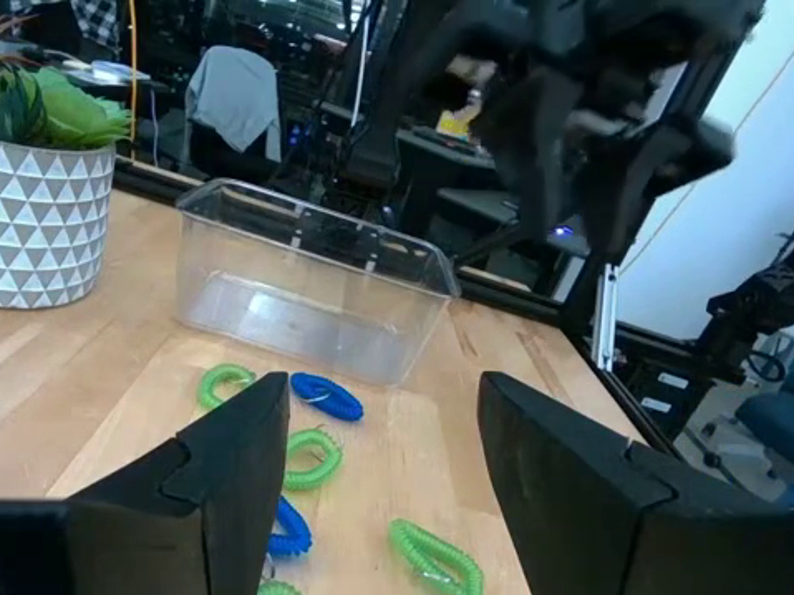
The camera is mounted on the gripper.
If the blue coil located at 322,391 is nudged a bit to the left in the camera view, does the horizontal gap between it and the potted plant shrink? yes
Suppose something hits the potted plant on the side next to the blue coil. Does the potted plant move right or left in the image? left
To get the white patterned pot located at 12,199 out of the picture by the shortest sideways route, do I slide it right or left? left
